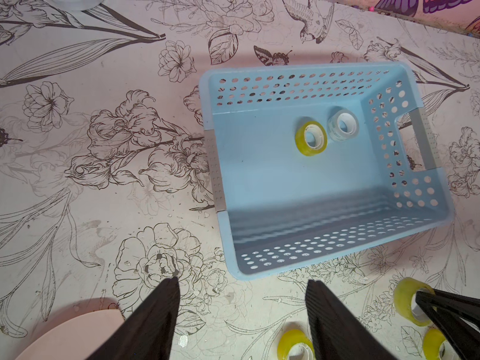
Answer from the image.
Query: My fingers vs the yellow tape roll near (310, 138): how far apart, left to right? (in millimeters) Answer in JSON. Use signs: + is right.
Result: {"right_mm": 105}
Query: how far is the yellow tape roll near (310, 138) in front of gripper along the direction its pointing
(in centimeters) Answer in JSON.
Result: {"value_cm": 24.8}
